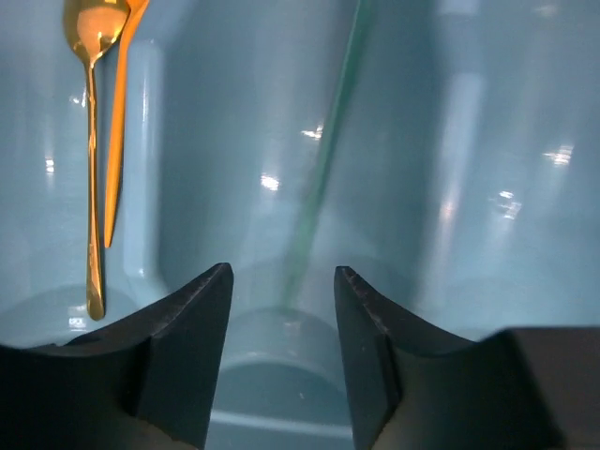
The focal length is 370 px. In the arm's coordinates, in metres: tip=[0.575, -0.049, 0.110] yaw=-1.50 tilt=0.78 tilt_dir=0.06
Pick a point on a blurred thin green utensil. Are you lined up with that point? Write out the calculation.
Blurred thin green utensil: pixel (323, 159)
Where the gripper would land if lowered straight down: (286, 251)
Offset right in the image ≈ 0.020 m
Offset up in the image ≈ 0.050 m
Image right, in the arm's axes = (cos(yaw), sin(yaw)) = (cos(-1.50), sin(-1.50)) = (0.071, -0.997)
Image up, in the arm's axes = (-sin(yaw), cos(yaw)) = (0.997, 0.071)
Move = offset right * image right + offset up * image up = 0.020 * (0.071, -0.997) + 0.050 * (0.997, 0.071) = (0.051, -0.016) m
Goal = tip + move = (0.575, -0.049) + (0.051, -0.016) = (0.626, -0.065) m
Length of the move = sqrt(0.051^2 + (-0.016)^2) = 0.053 m
Lined up (within 0.02 m)? 0.053 >= 0.02, so no
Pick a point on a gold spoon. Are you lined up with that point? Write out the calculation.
Gold spoon: pixel (92, 141)
Where the gripper would land if lowered straight down: (286, 251)
Offset right in the image ≈ -0.104 m
Offset up in the image ≈ 0.060 m
Image right, in the arm's axes = (cos(yaw), sin(yaw)) = (cos(-1.50), sin(-1.50)) = (0.071, -0.997)
Image up, in the arm's axes = (-sin(yaw), cos(yaw)) = (0.997, 0.071)
Move = offset right * image right + offset up * image up = -0.104 * (0.071, -0.997) + 0.060 * (0.997, 0.071) = (0.052, 0.108) m
Goal = tip + move = (0.575, -0.049) + (0.052, 0.108) = (0.627, 0.059) m
Length of the move = sqrt(0.052^2 + 0.108^2) = 0.120 m
Lined up (within 0.02 m)? 0.120 >= 0.02, so no
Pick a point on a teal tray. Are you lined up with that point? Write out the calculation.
Teal tray: pixel (487, 187)
Where the gripper would land if lowered straight down: (286, 251)
Offset right in the image ≈ 0.106 m
Offset up in the image ≈ 0.036 m
Image right, in the arm's axes = (cos(yaw), sin(yaw)) = (cos(-1.50), sin(-1.50)) = (0.071, -0.997)
Image up, in the arm's axes = (-sin(yaw), cos(yaw)) = (0.997, 0.071)
Move = offset right * image right + offset up * image up = 0.106 * (0.071, -0.997) + 0.036 * (0.997, 0.071) = (0.043, -0.103) m
Goal = tip + move = (0.575, -0.049) + (0.043, -0.103) = (0.618, -0.152) m
Length of the move = sqrt(0.043^2 + (-0.103)^2) = 0.112 m
Lined up (within 0.02 m)? 0.112 >= 0.02, so no
